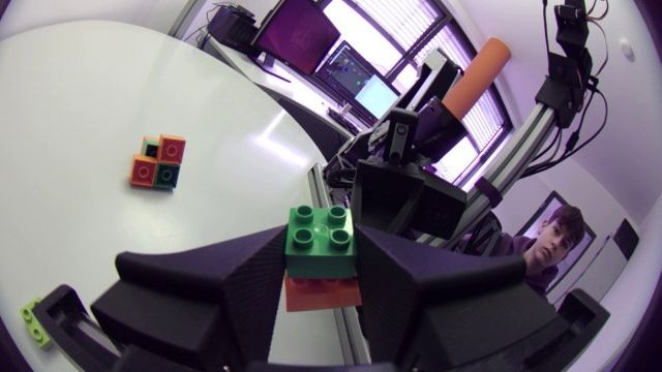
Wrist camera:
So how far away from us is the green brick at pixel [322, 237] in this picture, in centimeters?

I'd estimate 10.4 cm.

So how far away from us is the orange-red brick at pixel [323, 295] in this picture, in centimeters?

I'd estimate 10.7 cm.

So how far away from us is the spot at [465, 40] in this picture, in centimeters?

I'd estimate 224.5 cm.

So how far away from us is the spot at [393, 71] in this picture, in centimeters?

I'd estimate 245.7 cm.

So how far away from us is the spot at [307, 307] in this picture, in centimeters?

I'd estimate 11.0 cm.

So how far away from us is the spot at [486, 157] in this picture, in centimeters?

I'd estimate 318.2 cm.

